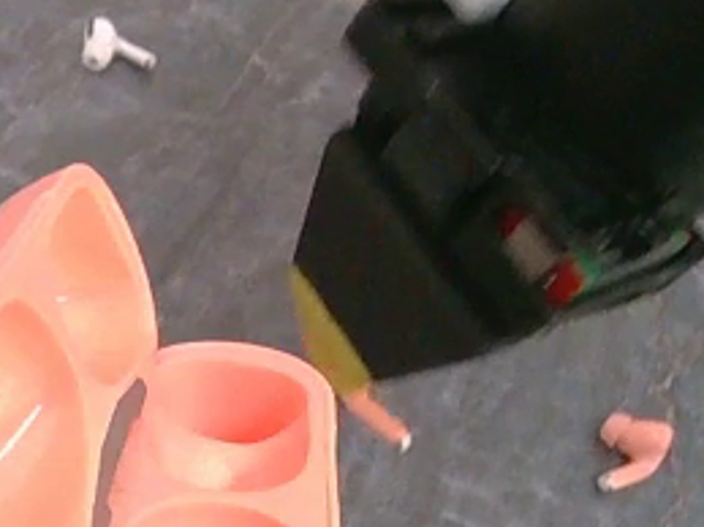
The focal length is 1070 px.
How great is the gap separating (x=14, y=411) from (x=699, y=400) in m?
0.36

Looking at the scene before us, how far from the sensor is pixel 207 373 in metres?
0.11

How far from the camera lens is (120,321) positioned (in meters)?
0.10

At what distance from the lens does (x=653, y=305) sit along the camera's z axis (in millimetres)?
436

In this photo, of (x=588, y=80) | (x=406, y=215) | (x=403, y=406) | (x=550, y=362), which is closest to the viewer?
(x=588, y=80)

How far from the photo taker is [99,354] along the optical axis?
0.326 ft

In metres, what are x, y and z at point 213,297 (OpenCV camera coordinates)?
(-0.050, 0.012, 0.383)

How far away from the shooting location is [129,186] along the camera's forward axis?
1.352 feet

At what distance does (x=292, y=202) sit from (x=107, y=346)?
12.96 inches

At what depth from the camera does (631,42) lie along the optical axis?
0.659 ft

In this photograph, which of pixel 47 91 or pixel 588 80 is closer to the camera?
pixel 588 80

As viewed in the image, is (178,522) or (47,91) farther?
(47,91)

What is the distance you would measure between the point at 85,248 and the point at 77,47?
0.39 m

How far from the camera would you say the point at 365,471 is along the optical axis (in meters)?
0.35

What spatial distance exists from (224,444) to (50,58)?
389 millimetres

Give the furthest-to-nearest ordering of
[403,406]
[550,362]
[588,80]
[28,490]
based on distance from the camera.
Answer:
[550,362]
[403,406]
[588,80]
[28,490]

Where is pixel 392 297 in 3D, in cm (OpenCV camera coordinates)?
(0.8, 0.8, 23.5)

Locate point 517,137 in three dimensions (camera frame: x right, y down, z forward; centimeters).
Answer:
(2.9, -2.3, 20.8)

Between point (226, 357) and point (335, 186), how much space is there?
0.13m

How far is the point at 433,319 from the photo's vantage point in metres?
0.23

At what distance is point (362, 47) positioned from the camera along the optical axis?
0.684 feet

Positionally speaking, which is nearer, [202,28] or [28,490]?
[28,490]
